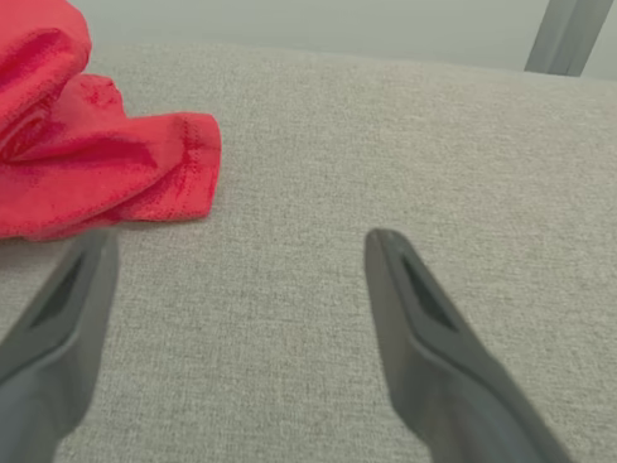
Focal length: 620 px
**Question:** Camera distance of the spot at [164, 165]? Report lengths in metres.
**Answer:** 0.272 metres

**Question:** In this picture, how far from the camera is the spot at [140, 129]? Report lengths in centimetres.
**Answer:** 26.6 centimetres

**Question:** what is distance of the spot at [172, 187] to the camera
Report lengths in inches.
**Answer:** 11.1 inches

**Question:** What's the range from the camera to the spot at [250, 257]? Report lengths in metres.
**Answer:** 0.273 metres

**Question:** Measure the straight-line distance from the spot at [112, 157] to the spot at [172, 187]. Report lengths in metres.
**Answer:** 0.031 metres

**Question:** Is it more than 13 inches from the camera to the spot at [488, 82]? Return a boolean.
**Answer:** True

